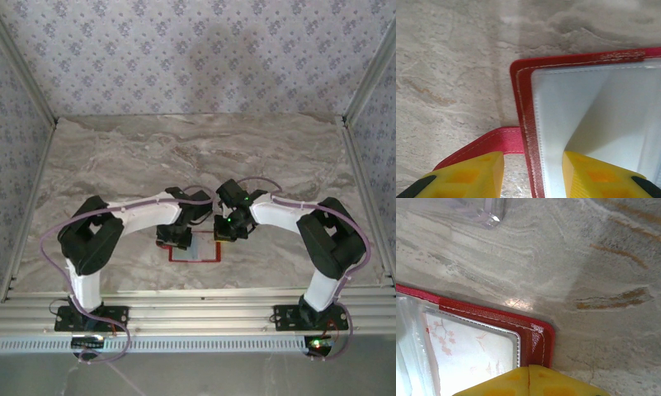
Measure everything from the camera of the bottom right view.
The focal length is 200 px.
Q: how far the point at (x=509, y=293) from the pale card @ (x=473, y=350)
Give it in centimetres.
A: 3.8 cm
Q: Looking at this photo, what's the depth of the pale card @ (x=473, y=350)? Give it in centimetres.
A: 10.0 cm
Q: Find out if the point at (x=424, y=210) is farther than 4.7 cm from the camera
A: yep
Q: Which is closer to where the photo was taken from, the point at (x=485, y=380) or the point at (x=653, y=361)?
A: the point at (x=653, y=361)
